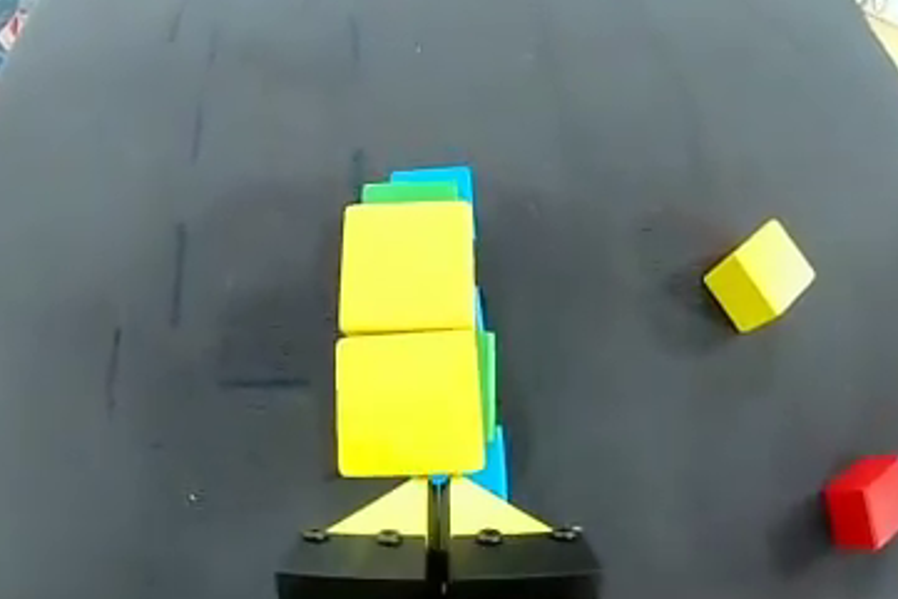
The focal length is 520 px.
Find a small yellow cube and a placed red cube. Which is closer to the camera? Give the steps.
Small yellow cube: pixel (404, 252), depth ≈ 11.9 cm
Placed red cube: pixel (856, 518), depth ≈ 14.7 cm
Compare the depths: 11.9 < 14.7
Closer to the camera: small yellow cube
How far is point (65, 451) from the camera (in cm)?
18.9
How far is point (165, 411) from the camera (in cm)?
19.5
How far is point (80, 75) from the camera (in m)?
0.266
